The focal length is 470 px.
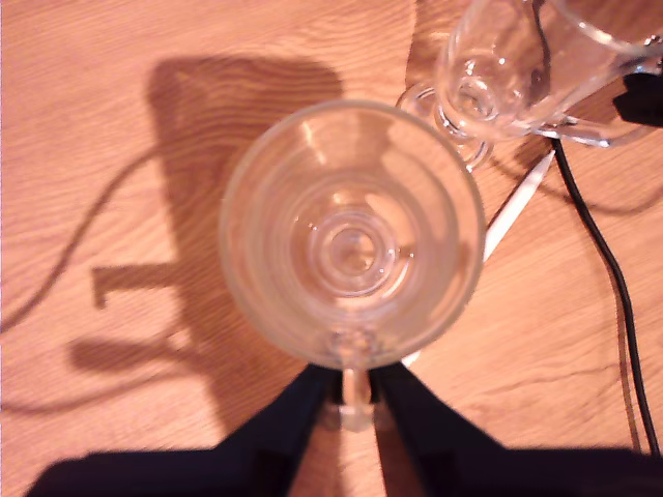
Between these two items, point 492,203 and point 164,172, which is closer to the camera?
point 164,172

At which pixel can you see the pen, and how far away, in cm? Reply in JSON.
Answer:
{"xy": [513, 212], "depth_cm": 24.9}

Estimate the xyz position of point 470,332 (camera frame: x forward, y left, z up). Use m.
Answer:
(0.251, -0.068, -0.040)

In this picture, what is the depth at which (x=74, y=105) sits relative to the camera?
229 mm

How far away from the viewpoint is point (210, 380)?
0.233 m

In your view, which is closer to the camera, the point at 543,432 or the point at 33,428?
the point at 33,428

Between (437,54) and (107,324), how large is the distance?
219 mm

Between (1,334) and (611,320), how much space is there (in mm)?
312

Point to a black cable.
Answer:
(610,259)

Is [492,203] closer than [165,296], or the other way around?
[165,296]

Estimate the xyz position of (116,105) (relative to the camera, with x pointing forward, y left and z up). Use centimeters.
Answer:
(23.2, 11.1, 7.6)

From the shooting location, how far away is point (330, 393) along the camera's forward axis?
10.7 cm

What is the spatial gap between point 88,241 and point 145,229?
0.088 ft

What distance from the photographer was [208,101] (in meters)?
0.237

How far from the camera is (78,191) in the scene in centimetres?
22.8

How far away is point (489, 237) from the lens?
24.9 centimetres

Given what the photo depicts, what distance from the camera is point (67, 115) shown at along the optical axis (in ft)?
0.751

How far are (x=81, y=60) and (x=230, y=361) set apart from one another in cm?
16.6

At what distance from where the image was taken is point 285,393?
0.100 m
